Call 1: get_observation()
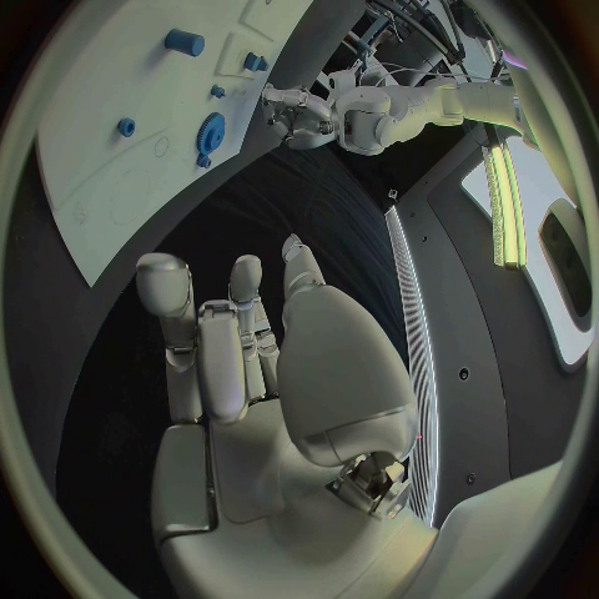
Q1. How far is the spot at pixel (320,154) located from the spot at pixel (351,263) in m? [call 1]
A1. Roughly 1.30 metres

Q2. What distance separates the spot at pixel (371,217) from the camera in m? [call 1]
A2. Roughly 2.08 metres

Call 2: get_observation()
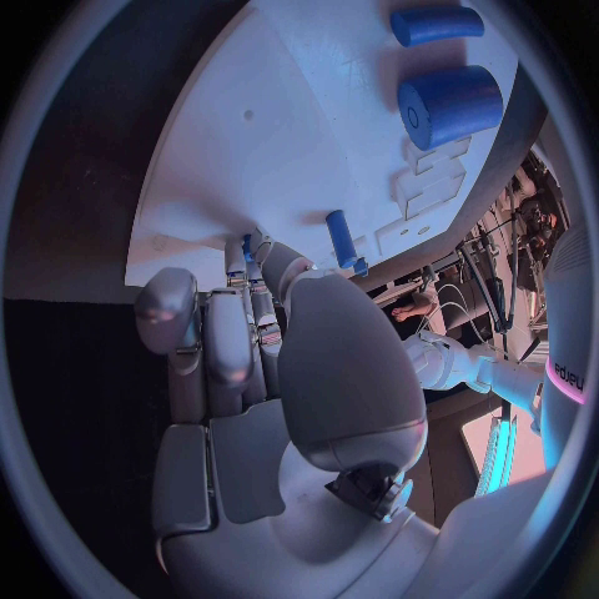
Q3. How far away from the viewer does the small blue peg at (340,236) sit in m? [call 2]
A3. Roughly 0.12 metres

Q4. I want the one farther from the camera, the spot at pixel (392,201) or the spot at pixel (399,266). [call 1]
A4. The spot at pixel (392,201)

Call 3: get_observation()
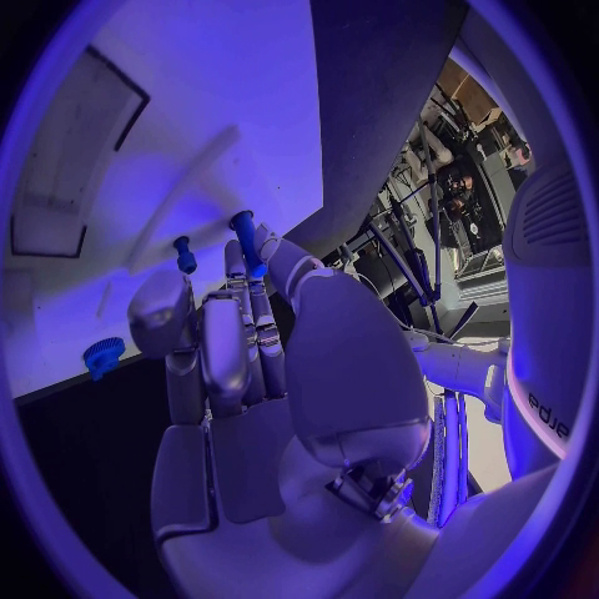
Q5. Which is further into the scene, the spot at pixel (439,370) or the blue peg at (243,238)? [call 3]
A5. The spot at pixel (439,370)

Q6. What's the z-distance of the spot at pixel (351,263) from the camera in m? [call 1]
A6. Roughly 1.32 metres

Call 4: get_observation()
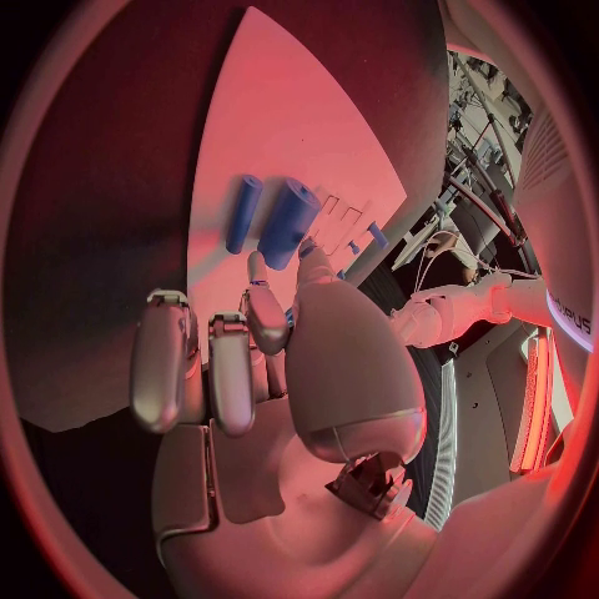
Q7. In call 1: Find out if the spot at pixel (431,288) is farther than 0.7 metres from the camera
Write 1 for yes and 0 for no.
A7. 1

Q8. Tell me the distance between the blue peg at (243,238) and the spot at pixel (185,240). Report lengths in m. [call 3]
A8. Roughly 0.04 metres

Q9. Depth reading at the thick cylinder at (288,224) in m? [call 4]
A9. Roughly 0.12 metres

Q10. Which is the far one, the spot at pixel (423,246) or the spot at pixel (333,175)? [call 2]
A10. The spot at pixel (423,246)

